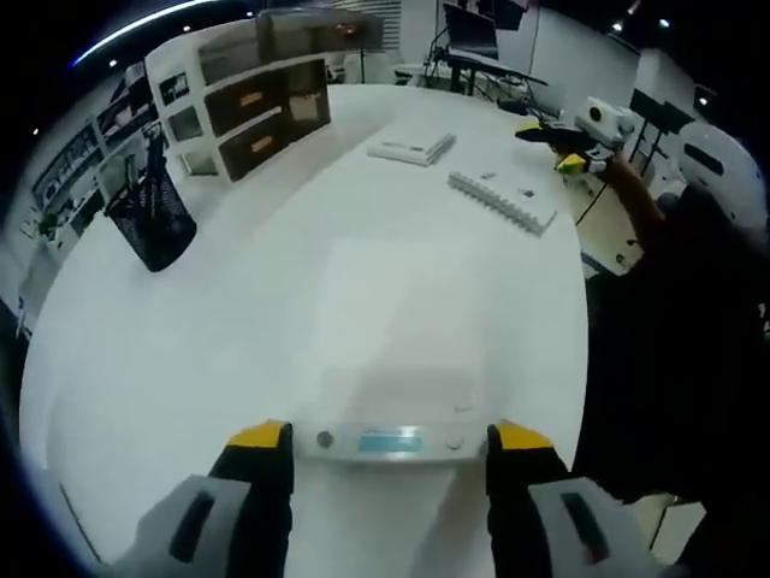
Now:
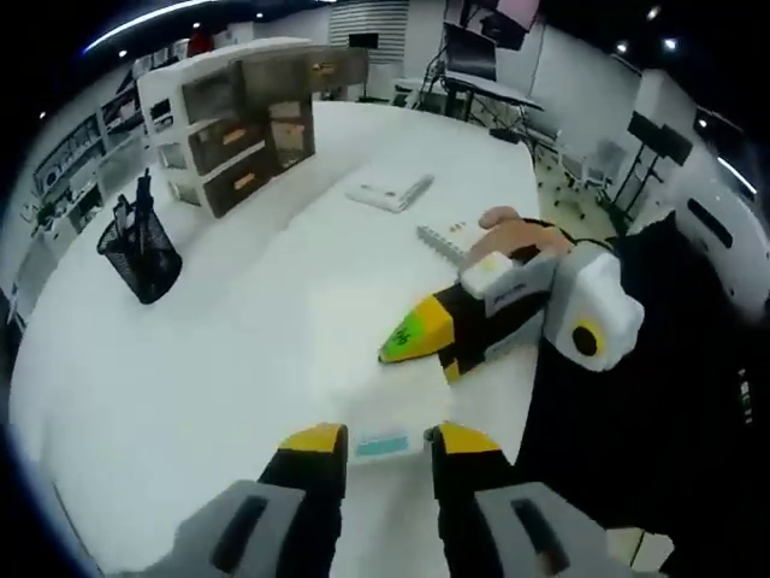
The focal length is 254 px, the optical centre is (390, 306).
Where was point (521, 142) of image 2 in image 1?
[530, 114]
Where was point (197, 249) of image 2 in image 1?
[213, 214]
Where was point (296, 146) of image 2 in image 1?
[310, 115]
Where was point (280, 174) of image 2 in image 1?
[297, 139]
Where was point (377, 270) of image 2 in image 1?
[414, 214]
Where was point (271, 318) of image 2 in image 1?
[301, 265]
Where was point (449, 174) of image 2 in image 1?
[468, 136]
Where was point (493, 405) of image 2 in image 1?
[555, 344]
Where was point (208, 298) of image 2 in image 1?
[227, 254]
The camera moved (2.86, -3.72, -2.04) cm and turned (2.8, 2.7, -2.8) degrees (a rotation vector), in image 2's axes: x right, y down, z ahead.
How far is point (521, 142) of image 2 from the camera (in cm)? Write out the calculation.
In image 1: (530, 114)
Lens distortion: too large to triangulate
Depth ≈ 61.3 cm
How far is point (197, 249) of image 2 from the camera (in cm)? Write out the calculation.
In image 1: (213, 214)
Lens distortion: too large to triangulate
Depth ≈ 25.0 cm
